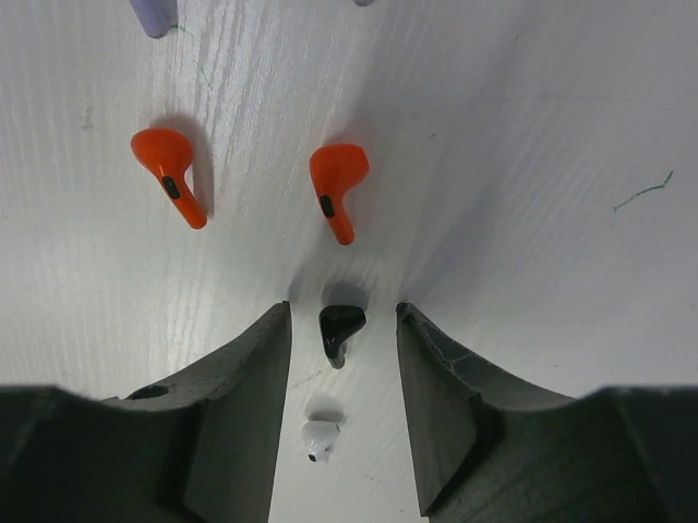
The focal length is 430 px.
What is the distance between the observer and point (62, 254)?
0.150m

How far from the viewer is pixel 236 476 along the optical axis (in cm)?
7.3

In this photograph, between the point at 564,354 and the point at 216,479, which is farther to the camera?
the point at 564,354

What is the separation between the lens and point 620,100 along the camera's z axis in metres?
0.107

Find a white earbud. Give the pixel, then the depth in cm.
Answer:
(320, 437), 18.8 cm

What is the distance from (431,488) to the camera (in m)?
0.087

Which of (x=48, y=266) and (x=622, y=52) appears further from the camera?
(x=48, y=266)

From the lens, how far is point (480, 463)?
60mm

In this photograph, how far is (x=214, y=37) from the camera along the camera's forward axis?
10.6cm

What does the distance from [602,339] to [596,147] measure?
74mm

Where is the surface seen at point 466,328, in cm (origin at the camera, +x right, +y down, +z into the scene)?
(4.3, 2.4, 15.4)

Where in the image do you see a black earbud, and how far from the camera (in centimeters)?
(340,327), 14.7 centimeters

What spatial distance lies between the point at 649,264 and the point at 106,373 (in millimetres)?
214

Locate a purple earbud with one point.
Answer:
[152,12]

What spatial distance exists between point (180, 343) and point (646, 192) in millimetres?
169

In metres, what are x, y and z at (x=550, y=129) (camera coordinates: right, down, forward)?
(0.054, -0.036, 0.112)

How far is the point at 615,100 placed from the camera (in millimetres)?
107

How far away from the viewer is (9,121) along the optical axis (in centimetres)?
12.3

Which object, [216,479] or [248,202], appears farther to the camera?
[248,202]

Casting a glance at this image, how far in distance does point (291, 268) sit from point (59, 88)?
0.275 feet
